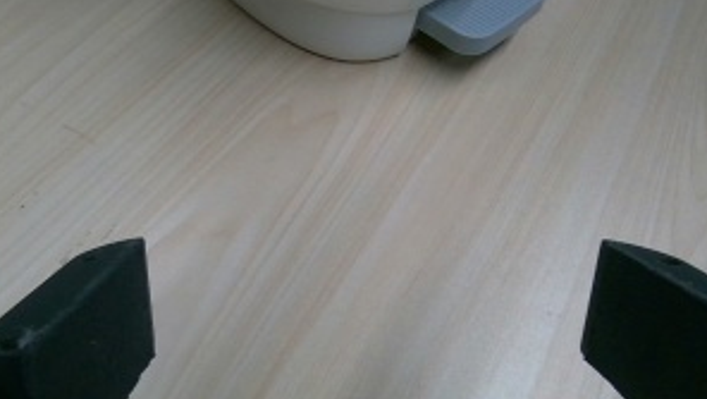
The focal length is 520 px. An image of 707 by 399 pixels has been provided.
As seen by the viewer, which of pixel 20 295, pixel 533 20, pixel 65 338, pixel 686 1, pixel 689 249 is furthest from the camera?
pixel 686 1

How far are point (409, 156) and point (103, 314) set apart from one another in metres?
0.183

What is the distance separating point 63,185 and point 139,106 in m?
0.052

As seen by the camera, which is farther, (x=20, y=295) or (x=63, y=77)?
(x=63, y=77)

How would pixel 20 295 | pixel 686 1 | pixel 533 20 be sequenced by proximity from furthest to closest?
pixel 686 1 → pixel 533 20 → pixel 20 295

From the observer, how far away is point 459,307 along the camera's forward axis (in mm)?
206

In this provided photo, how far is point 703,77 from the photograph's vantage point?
295mm

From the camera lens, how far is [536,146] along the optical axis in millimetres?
255

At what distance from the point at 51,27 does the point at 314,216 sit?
0.175 metres

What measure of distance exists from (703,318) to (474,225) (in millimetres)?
166

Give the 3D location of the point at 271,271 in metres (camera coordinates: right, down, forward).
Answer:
(-0.033, 0.029, 0.205)

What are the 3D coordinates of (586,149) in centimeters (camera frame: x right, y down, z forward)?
(11.2, -2.4, 25.8)

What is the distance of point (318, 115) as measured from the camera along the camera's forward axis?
0.822ft

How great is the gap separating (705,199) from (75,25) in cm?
32.2

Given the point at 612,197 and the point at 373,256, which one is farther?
the point at 612,197

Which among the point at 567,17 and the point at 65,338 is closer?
the point at 65,338

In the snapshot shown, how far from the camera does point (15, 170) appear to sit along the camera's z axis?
0.705 ft

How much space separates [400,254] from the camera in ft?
0.708

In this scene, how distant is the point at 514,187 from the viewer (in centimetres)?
24.1

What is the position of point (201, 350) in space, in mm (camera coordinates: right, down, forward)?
(-56, 55, 184)

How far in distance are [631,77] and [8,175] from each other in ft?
1.019

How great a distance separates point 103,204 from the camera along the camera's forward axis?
0.212m

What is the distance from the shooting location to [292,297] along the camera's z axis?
20.0cm
